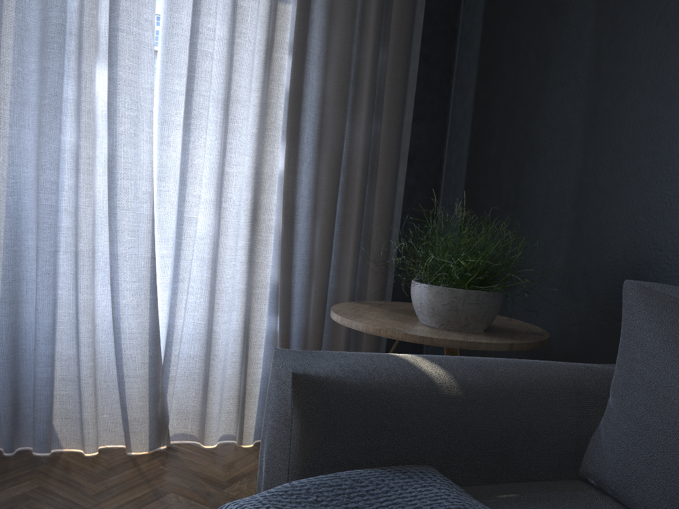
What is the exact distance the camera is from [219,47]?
203cm

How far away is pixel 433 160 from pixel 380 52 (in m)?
0.52

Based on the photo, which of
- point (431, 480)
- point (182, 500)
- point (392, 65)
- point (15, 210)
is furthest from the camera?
point (392, 65)

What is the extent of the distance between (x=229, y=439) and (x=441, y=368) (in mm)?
1290

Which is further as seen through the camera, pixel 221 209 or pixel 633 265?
pixel 221 209

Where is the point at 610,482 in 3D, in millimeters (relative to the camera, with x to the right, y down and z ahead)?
(446, 360, 968)

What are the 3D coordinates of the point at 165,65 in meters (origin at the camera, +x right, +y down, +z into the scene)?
(-0.58, -0.66, 1.97)

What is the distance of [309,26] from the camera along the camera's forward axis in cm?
206

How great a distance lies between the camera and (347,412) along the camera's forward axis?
1013 mm

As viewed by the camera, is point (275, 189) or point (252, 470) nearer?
point (252, 470)

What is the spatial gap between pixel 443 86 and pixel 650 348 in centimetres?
176

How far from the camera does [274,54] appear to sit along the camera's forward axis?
2.04 metres

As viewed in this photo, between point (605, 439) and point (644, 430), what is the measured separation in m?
0.12

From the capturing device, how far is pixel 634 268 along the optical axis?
1456mm

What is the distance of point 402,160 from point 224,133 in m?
0.69

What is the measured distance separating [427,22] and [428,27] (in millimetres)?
18

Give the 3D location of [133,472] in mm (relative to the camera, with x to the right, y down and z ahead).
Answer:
(-650, 658, 1856)

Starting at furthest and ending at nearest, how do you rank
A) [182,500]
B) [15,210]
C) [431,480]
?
[15,210], [182,500], [431,480]

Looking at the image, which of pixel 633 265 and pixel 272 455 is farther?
pixel 633 265

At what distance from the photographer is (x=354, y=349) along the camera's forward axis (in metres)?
2.29

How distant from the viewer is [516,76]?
6.62 ft

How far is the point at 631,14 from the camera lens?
5.01 ft

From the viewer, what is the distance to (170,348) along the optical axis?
2.03 m
